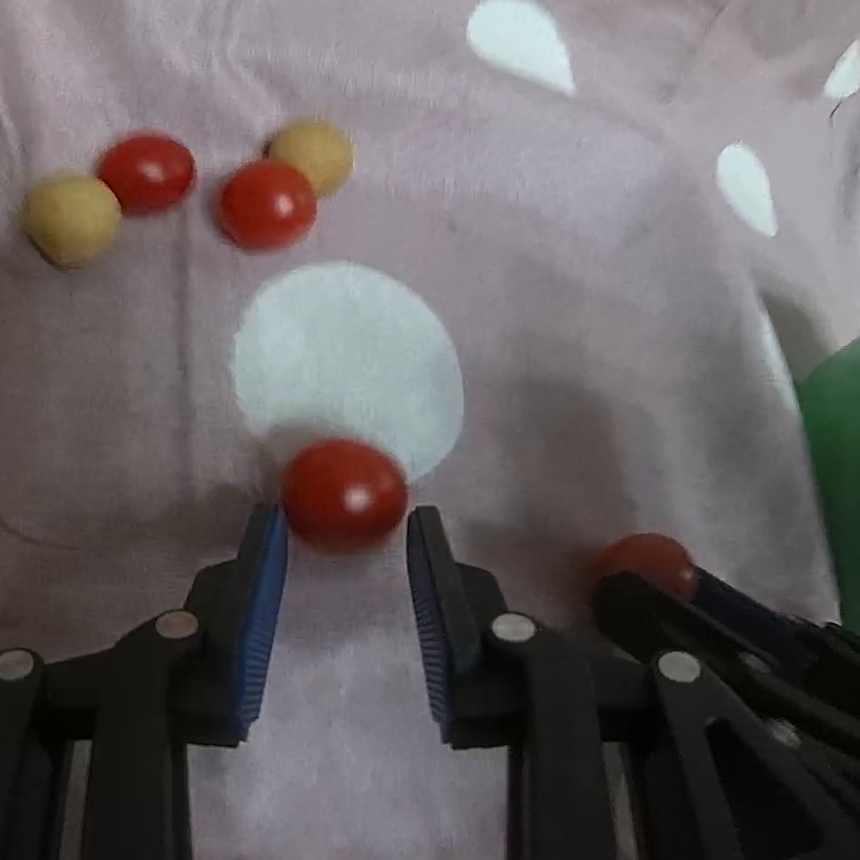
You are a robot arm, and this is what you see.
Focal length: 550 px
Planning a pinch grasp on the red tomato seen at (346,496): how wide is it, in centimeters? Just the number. 2.9
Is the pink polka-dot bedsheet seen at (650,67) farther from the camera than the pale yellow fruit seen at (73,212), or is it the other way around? pink polka-dot bedsheet
